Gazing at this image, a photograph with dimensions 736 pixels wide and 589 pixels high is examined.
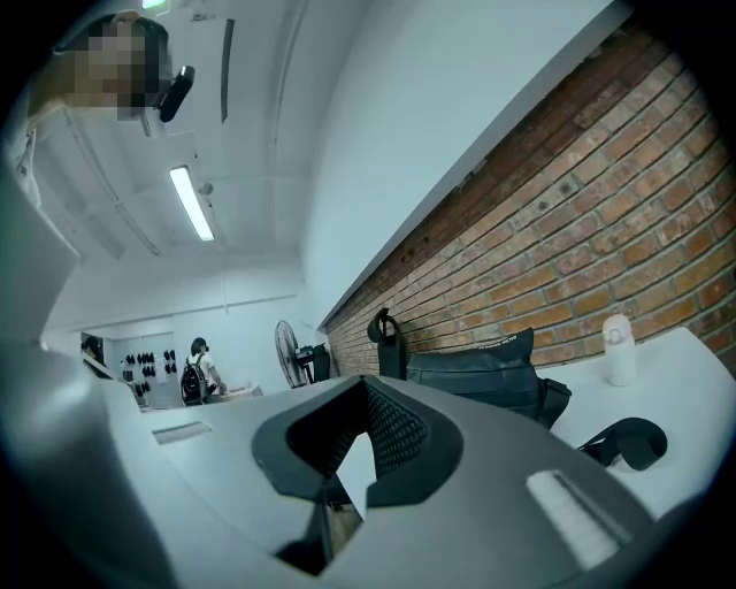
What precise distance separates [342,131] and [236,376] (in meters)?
3.195

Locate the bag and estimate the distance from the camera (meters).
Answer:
(483,374), 0.255 meters

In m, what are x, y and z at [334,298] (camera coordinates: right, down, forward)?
(-0.315, 0.068, 1.609)

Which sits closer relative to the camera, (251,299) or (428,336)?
(428,336)

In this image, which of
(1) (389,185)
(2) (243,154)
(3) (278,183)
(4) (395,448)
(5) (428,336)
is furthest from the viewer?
(3) (278,183)

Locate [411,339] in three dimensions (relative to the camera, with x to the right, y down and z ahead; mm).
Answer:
(246, 274, 940)

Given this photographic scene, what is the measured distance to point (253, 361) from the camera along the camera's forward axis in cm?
225.4

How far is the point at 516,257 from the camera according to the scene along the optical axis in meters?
0.429

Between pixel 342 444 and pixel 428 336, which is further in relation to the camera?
pixel 428 336

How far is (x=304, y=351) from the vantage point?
4.858 feet

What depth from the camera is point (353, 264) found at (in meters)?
1.135

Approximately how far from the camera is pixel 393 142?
600mm

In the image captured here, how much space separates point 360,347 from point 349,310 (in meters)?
0.391

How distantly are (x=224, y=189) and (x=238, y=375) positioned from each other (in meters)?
2.567

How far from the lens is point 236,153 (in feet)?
4.189

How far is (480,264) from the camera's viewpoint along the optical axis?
0.545 meters

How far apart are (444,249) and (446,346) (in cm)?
43.0

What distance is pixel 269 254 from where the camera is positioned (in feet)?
9.554
